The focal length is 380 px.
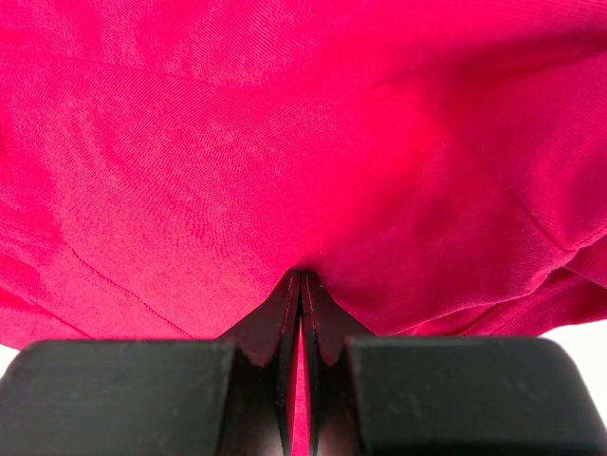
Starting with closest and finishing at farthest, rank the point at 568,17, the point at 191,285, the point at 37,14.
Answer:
the point at 568,17
the point at 37,14
the point at 191,285

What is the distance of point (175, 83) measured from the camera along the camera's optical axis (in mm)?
120

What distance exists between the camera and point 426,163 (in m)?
0.118

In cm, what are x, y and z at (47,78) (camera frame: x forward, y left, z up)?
(12.5, 8.6, 5.0)

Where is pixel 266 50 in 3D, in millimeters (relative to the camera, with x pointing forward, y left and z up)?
(106, 9, 50)

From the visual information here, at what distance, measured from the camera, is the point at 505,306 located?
0.143m

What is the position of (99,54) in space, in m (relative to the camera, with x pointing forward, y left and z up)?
(0.121, 0.066, 0.056)

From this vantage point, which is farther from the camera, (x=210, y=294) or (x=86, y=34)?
(x=210, y=294)

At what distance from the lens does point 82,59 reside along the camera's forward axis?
0.122 metres

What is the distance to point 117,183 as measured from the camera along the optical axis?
14.2 centimetres

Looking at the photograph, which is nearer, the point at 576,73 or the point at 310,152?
the point at 576,73

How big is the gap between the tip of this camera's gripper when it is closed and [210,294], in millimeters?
49

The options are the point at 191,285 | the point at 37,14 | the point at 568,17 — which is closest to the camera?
the point at 568,17

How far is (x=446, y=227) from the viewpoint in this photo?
0.126 meters

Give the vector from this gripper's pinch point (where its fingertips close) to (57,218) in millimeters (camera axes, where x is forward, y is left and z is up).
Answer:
(11, 105, 24)

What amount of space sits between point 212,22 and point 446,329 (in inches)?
5.49

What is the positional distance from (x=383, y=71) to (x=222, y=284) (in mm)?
109

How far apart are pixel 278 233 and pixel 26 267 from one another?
12.9 centimetres

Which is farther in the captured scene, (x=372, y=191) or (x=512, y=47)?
(x=372, y=191)

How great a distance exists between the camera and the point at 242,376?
0.038m

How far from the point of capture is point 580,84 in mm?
92

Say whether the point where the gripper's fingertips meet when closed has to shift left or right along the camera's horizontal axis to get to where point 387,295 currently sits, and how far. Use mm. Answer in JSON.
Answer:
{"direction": "right", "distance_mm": 34}

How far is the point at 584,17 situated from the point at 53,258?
0.698 feet

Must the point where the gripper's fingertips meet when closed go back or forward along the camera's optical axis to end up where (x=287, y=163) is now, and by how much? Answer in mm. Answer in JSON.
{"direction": "back", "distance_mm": 23}

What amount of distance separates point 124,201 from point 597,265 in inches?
6.55

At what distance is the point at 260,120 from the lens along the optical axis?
121 millimetres

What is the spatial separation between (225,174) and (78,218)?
0.241 ft
